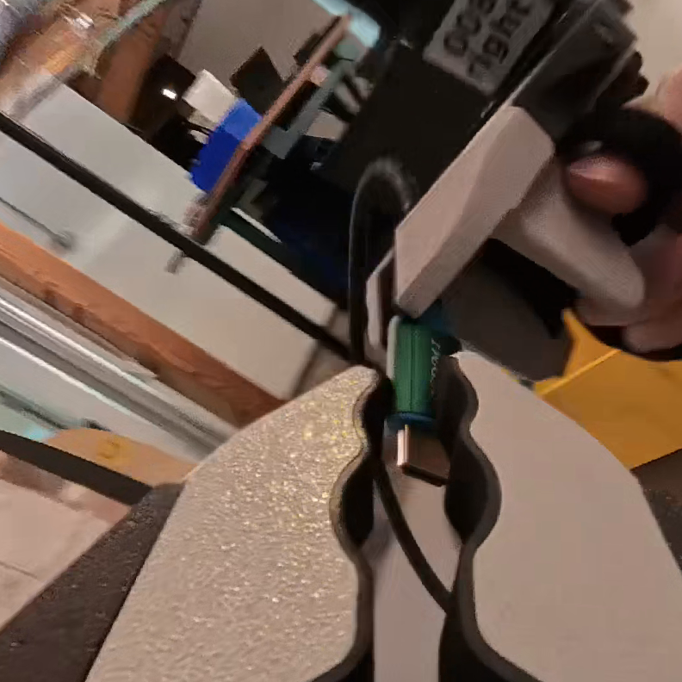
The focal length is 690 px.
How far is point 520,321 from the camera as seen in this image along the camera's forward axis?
0.21m

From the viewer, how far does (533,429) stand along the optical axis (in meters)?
0.10

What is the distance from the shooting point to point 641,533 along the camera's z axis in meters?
0.08

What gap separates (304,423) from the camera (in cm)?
10.8

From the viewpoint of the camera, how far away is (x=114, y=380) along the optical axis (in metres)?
4.94
